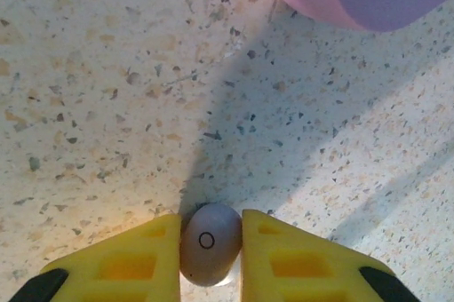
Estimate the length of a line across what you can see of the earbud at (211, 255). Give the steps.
Physical size ~ 2.0 cm
Edges: (211, 203), (211, 285)
Apparent size = 285 - 203 = 82 px
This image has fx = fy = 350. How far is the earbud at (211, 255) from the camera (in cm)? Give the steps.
Distance from the camera = focal length * physical size / apparent size = 350 * 2.0 / 82 = 8.5 cm
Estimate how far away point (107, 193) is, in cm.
8.1
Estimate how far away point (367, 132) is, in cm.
11.8
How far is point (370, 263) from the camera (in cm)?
6.4
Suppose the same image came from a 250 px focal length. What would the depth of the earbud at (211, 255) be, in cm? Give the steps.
Distance from the camera = focal length * physical size / apparent size = 250 * 2.0 / 82 = 6.1 cm
